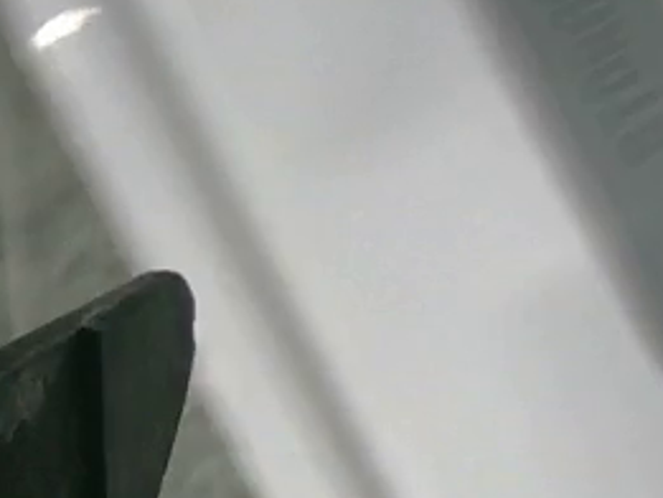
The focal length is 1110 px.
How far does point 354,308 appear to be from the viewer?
0.747 feet

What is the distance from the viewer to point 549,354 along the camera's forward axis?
0.706 feet

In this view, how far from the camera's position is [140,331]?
151 millimetres

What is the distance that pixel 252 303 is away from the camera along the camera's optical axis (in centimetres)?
23.6

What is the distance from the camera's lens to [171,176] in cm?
23.6

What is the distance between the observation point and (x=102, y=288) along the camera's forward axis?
42.2cm

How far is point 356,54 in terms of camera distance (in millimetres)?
218

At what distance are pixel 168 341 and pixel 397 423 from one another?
0.251ft

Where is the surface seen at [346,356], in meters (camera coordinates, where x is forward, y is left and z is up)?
(0.230, -0.004, -0.022)

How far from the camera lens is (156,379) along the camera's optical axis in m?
0.157

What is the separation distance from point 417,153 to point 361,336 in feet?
0.129

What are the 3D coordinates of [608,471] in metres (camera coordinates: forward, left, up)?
(0.215, -0.055, -0.044)

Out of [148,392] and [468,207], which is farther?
[468,207]

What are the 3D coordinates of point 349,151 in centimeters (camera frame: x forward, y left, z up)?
(22.2, -0.4, 2.0)

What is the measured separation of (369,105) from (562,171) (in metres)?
0.041

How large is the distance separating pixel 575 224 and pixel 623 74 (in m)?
0.030

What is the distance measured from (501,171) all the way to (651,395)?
5.2cm

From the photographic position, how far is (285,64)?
0.224 m
